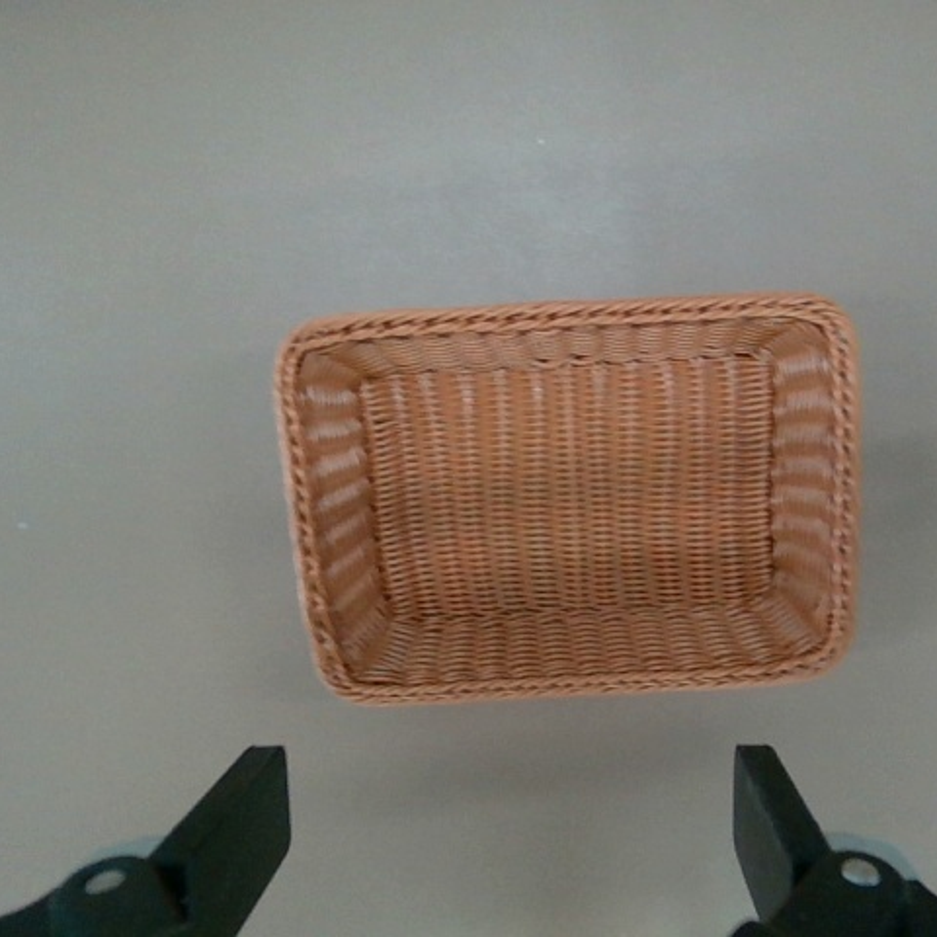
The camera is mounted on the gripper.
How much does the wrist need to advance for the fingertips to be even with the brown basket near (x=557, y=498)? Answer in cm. About 35.3 cm
